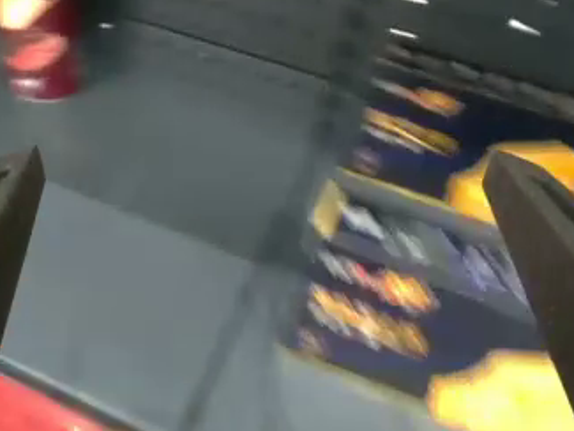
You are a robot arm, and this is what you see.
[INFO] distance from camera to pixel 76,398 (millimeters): 307
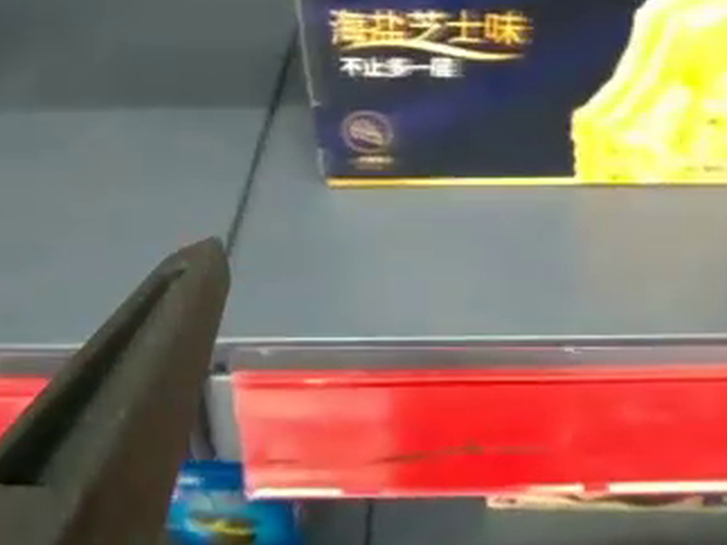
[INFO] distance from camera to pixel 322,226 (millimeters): 267
